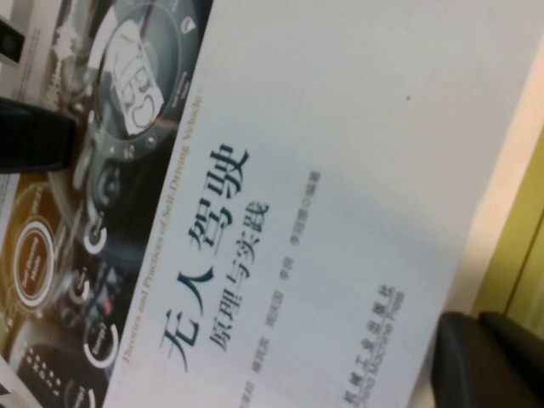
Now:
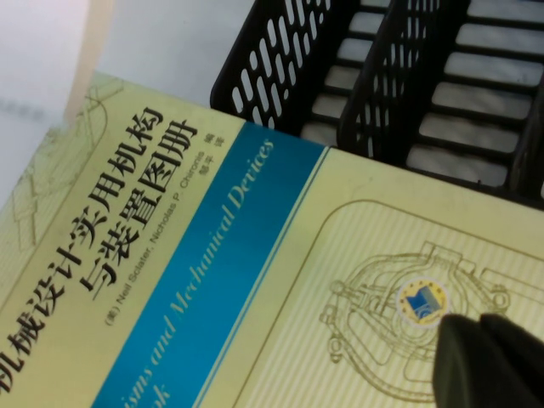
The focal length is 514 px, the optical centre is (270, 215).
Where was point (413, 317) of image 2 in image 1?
out of view
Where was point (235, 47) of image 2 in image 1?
out of view
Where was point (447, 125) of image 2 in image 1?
out of view
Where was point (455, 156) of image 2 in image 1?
out of view
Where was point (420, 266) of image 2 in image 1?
out of view
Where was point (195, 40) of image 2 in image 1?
out of view
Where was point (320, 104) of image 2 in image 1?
out of view
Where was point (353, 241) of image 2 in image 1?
out of view
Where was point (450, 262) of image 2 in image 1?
out of view
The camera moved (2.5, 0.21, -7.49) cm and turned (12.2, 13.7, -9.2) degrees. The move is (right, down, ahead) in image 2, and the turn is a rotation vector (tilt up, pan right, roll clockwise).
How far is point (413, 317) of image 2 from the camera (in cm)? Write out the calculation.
Match in image 1: out of view, so can't triangulate
Depth: about 18.0 cm
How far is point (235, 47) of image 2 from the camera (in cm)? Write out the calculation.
Match in image 1: out of view, so can't triangulate
Depth: about 27.7 cm
